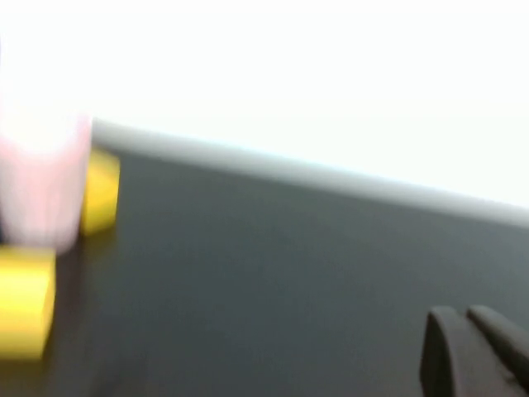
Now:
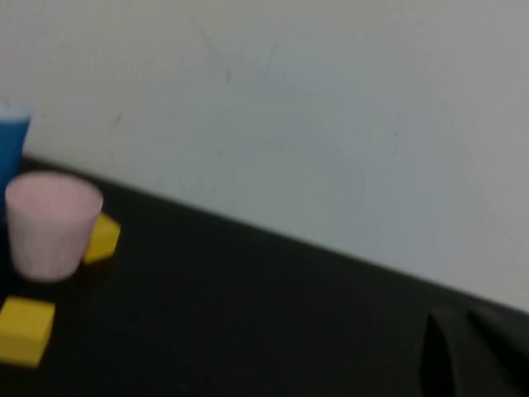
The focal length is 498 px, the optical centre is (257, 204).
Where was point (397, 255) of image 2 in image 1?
[418, 178]
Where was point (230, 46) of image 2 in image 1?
out of view
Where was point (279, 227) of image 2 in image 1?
[288, 168]
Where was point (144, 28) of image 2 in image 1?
out of view
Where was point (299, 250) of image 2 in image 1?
[313, 186]
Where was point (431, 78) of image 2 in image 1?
out of view
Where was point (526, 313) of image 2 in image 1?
out of view
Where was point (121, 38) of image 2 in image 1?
out of view
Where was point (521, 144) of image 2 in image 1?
out of view
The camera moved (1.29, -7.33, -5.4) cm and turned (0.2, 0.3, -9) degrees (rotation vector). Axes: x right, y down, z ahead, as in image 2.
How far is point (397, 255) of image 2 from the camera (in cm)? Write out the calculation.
Match in image 1: (418, 178)
Lens distortion: small
With the camera's turn undone = (418, 178) rotated by (-0.2, -0.3, 9) degrees = (417, 205)
Parallax in y = 205 - 255 = -50 px
Pixels from centre = 205 - 204 = 1 px
Depth = (focal length * move down - pixels from centre * move ahead) / parallax = (498 * (-7.33) - 1 * (-5.4)) / (-50) = (-3650.34 - (-5.4)) / (-50) = -3644.94 / (-50) = 72.9 cm
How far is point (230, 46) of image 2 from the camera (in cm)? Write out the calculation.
Match in image 1: out of view, so can't triangulate
Depth ~ 60.6 cm
